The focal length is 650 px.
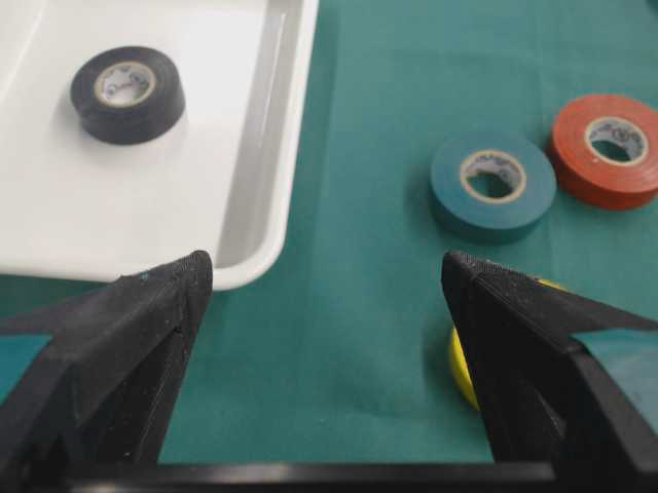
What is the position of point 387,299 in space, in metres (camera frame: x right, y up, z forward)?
(0.037, -0.031, 0.352)

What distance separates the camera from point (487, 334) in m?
0.137

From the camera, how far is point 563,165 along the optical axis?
1.246 feet

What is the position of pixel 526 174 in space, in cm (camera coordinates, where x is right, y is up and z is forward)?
(11.9, 3.9, 37.3)

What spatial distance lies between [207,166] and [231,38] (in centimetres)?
11.1

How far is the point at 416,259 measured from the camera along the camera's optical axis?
1.195 feet

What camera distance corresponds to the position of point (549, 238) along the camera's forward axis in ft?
1.218

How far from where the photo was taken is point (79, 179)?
39.1cm

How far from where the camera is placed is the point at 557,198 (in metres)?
0.385

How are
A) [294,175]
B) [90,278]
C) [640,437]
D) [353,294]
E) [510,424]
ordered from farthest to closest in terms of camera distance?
[294,175] → [353,294] → [90,278] → [510,424] → [640,437]

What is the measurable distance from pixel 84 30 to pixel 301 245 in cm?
23.3

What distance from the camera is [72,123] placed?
16.26 inches

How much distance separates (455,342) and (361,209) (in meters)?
0.100

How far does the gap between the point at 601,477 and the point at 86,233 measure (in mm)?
332

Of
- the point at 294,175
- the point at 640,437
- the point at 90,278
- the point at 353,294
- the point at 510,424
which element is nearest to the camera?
the point at 640,437

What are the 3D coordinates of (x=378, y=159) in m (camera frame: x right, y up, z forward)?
(0.037, 0.050, 0.400)

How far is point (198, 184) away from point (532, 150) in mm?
197

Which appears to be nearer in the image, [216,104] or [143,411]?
[143,411]

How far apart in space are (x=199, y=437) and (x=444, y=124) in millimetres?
238

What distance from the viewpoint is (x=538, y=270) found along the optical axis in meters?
0.361

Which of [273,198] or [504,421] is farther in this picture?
[273,198]

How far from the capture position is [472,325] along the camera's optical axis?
14.5cm

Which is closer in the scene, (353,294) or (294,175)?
(353,294)
